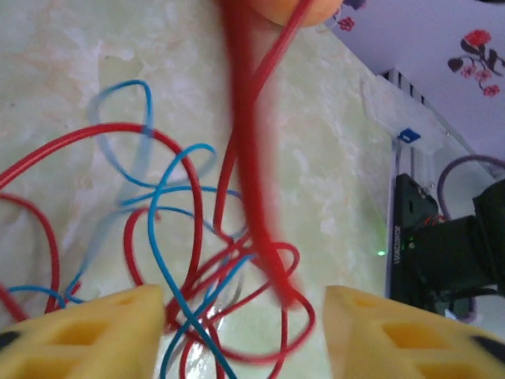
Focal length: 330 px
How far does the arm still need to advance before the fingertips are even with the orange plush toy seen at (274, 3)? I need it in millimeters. ~268 millimeters.
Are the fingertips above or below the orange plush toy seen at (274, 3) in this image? Below.
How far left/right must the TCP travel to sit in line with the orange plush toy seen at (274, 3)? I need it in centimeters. Right: 2.7 centimeters.
